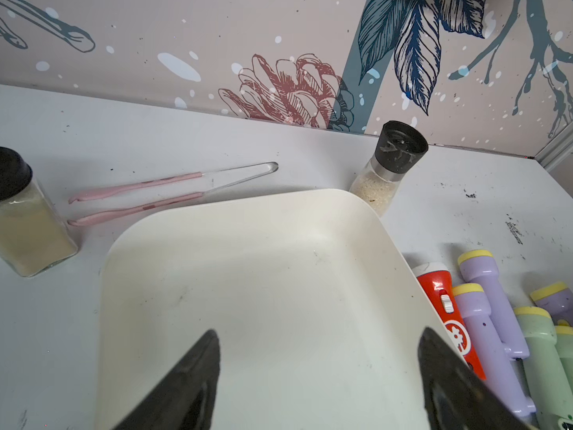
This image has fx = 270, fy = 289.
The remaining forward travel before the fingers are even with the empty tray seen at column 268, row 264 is 171 millimeters.
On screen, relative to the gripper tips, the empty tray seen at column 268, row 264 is higher.
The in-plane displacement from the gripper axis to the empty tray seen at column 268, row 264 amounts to 55 millimeters left and 121 millimeters down.
